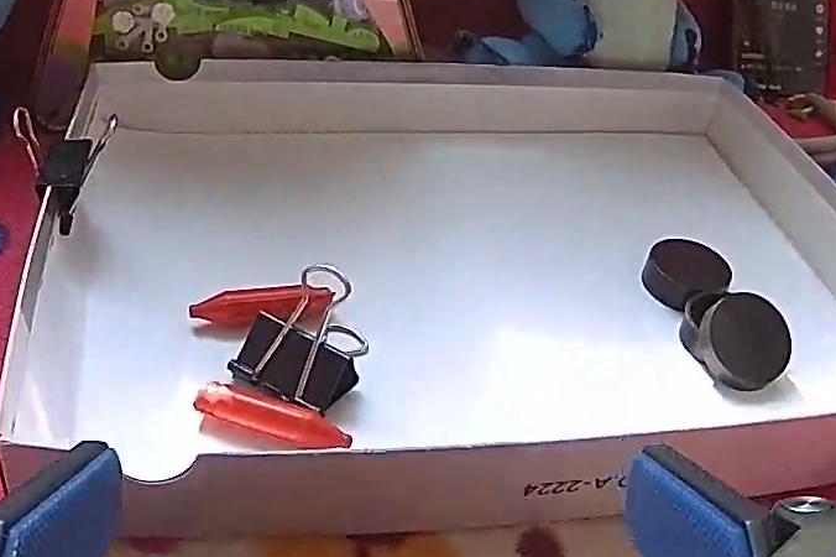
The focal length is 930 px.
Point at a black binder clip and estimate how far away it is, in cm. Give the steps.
Pixel: (286, 358)
Endpoints: (266, 312), (355, 366)
Size in the image = sqrt((355 - 266)**2 + (366 - 312)**2) = 104 px
Real size ~ 3.1 cm
Depth = focal length * real size / size in the image = 930 * 3.1 / 104 = 27.7 cm
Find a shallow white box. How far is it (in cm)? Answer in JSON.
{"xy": [492, 207], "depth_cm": 36.3}
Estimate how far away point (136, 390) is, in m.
0.257
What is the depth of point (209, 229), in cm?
33.1
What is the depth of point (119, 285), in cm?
29.6
